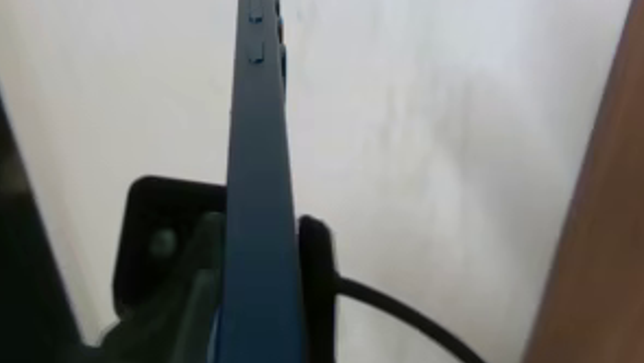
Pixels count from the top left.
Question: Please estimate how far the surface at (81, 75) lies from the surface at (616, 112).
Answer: Just about 13 in.

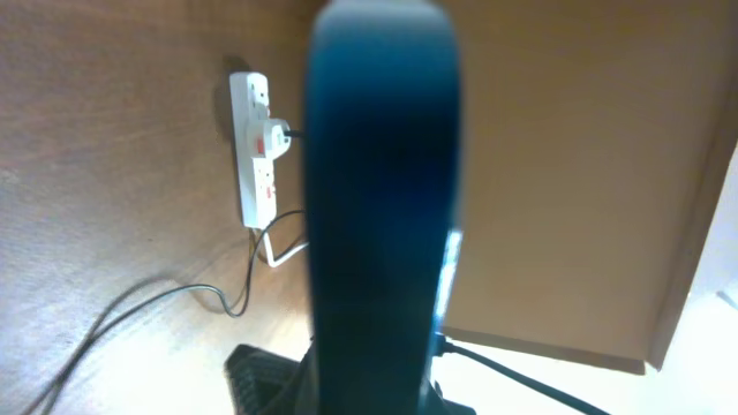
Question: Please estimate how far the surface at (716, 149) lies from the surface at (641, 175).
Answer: Just about 5 in.

